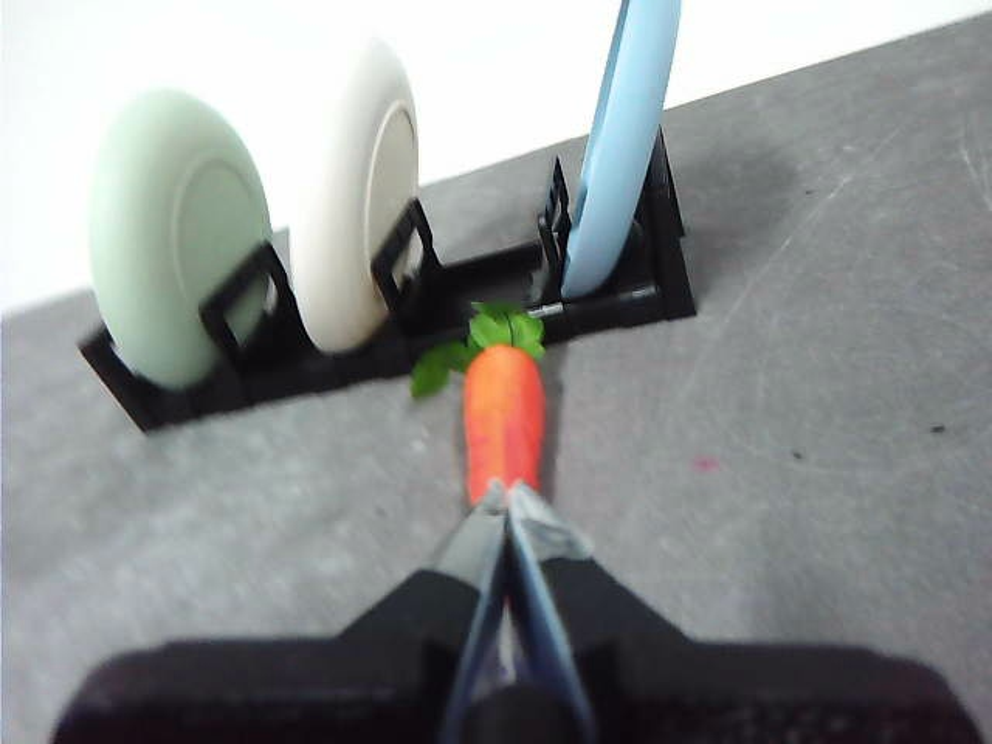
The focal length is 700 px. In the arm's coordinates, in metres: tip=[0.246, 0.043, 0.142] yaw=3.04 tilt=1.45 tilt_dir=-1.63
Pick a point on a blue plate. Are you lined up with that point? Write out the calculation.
Blue plate: at (642, 50)
Where the gripper would land, going straight down: below the image
Error right in the image ≈ 0.073 m
Error up in the image ≈ 0.226 m
Image right, in the arm's axes = (cos(yaw), sin(yaw)) = (cos(3.04), sin(3.04)) = (-0.995, 0.101)
Image up, in the arm's axes = (-sin(yaw), cos(yaw)) = (-0.101, -0.995)
Move = error right * image right + error up * image up = 0.073 * (-0.995, 0.101) + 0.226 * (-0.101, -0.995) = (-0.095, -0.217) m
Goal = tip + move = (0.246, 0.043) + (-0.095, -0.217) = (0.151, -0.174) m
Distance to move = sqrt((-0.095)^2 + (-0.217)^2) = 0.237 m
Lined up (within 0.02 m)? 0.237 >= 0.02, so no
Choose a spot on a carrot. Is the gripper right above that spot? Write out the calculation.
Carrot: at (504, 391)
Where the gripper would land, going straight down: below the image
Error right in the image ≈ -0.026 m
Error up in the image ≈ 0.184 m
Image right, in the arm's axes = (cos(yaw), sin(yaw)) = (cos(3.04), sin(3.04)) = (-0.995, 0.101)
Image up, in the arm's axes = (-sin(yaw), cos(yaw)) = (-0.101, -0.995)
Move = error right * image right + error up * image up = -0.026 * (-0.995, 0.101) + 0.184 * (-0.101, -0.995) = (0.007, -0.186) m
Goal = tip + move = (0.246, 0.043) + (0.007, -0.186) = (0.253, -0.143) m
Distance to move = sqrt(0.007^2 + (-0.186)^2) = 0.186 m
Lined up (within 0.02 m)? 0.186 >= 0.02, so no
